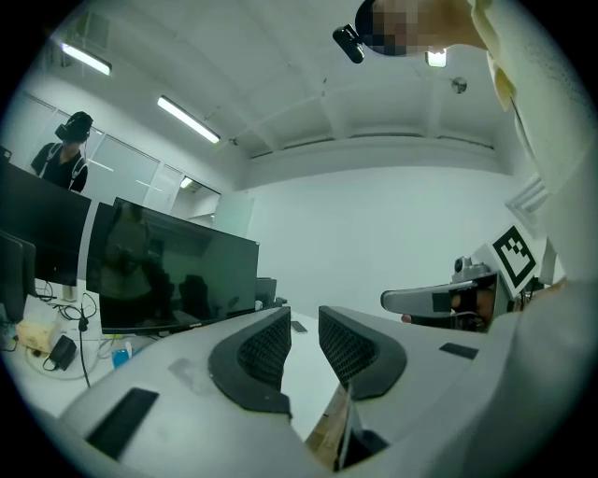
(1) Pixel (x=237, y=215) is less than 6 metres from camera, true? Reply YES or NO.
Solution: YES
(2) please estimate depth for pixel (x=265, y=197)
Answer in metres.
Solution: 2.516
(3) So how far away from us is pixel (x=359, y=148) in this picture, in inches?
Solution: 80.0
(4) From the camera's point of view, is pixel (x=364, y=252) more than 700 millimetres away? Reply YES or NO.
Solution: YES
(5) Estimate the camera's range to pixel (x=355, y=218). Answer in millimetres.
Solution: 1635
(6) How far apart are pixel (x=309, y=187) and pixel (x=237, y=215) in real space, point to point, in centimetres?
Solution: 146.8
